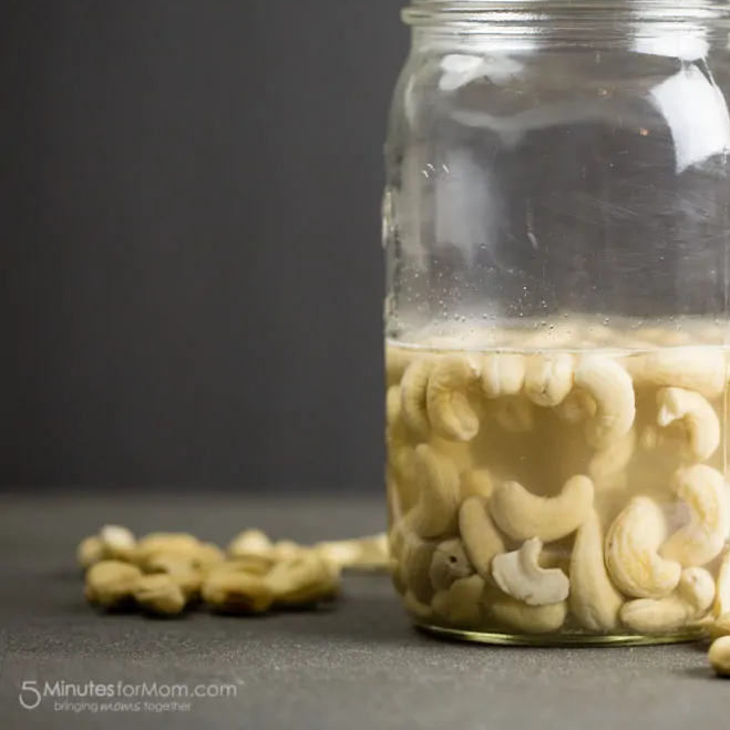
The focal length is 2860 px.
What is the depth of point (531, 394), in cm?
67.9
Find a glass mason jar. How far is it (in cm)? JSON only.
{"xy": [579, 291], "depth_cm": 69.7}
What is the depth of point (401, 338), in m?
0.71
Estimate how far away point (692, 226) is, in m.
0.70
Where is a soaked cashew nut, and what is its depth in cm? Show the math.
Position in the image: (592, 581)
Endpoints: (586, 515), (597, 630)
Size in the image = sqrt((597 - 586)**2 + (630 - 515)**2) = 116 px
Real size ~ 2.8 cm
Distance = focal length * real size / size in the image = 2860 * 2.8 / 116 = 69.0 cm
